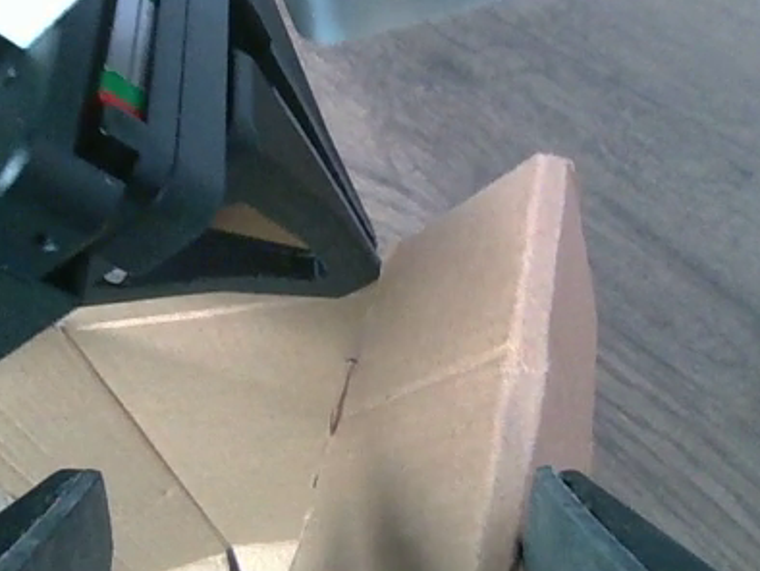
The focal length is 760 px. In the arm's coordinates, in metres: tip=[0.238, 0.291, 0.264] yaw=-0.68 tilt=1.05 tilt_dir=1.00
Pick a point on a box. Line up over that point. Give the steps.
Box: pixel (344, 448)
Where the gripper would land: (355, 564)
Error right in the image ≈ -0.004 m
Error up in the image ≈ 0.025 m
Image right, in the arm's axes = (cos(yaw), sin(yaw)) = (cos(-0.68), sin(-0.68)) = (0.778, -0.629)
Image up, in the arm's axes = (-sin(yaw), cos(yaw)) = (0.629, 0.778)
Move = error right × image right + error up × image up = -0.004 × (0.778, -0.629) + 0.025 × (0.629, 0.778) = (0.013, 0.022) m
Target = tip + move = (0.238, 0.291) + (0.013, 0.022) = (0.251, 0.313) m
Distance to move = √(0.013² + 0.022²) = 0.026 m
Lined up before moving (within 0.02 m)? 0.026 ≥ 0.02, so no
